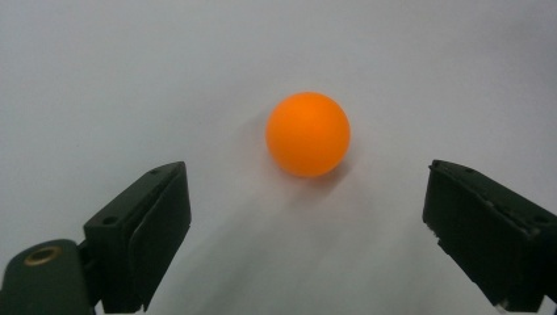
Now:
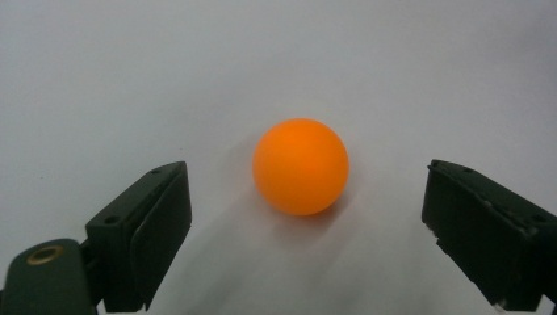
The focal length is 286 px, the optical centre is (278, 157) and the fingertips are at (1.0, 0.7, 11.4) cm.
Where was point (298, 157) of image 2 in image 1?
[306, 124]
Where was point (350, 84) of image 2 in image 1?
[351, 71]
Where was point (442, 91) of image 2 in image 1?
[437, 79]
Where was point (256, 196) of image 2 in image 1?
[268, 162]
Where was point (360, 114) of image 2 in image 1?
[361, 97]
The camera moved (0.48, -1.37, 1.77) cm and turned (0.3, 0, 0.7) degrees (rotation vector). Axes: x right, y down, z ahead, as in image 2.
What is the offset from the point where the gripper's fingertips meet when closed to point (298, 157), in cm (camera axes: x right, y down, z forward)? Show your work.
Same point in image 1: (306, 124)
Lens distortion: small
Corrected for the turn = (306, 124) rotated by (-0.3, 0, -0.7) degrees = (306, 125)
Shift in y = 125 - 157 = -32 px
Pixels from centre = 125 - 157 = -32 px
Depth = (focal length * move down - pixels from centre * move ahead) / shift = (286 * (-1.37) - (-32) * 1.77) / (-32) = (-391.82 - (-56.64)) / (-32) = -335.18 / (-32) = 10.5 cm
Right of the camera = (x - centre x) * depth / focal length = (298 - 278) * 10.5 / 286 = 0.7 cm
Down from the camera = (y - centre y) * depth / focal length = (157 - 157) * 10.5 / 286 = 0.0 cm
Offset = (right, down, depth) - fingertips = (0.7, 0.0, 10.5) - (1.0, 0.7, 11.4) = (-0.3, -0.7, -0.9) cm
If I closed now, would that point be between the fingertips? yes
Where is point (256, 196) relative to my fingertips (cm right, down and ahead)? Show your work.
Same point in image 1: (268, 162)
Lens distortion: small
Corrected for the turn = (268, 162) rotated by (-0.3, 0, -0.7) degrees = (268, 164)
Shift in y = 164 - 196 = -32 px
Pixels from centre = 164 - 157 = 7 px
Depth = (focal length * move down - pixels from centre * move ahead) / shift = (286 * (-1.37) - 7 * 1.77) / (-32) = (-391.82 - 12.39) / (-32) = -404.21 / (-32) = 12.6 cm
Right of the camera = (x - centre x) * depth / focal length = (256 - 278) * 12.6 / 286 = -1.0 cm
Down from the camera = (y - centre y) * depth / focal length = (196 - 157) * 12.6 / 286 = 1.7 cm
Offset = (right, down, depth) - fingertips = (-1.0, 1.7, 12.6) - (1.0, 0.7, 11.4) = (-2.0, 1.0, 1.2) cm
If I closed now, would that point be between the fingertips? maybe
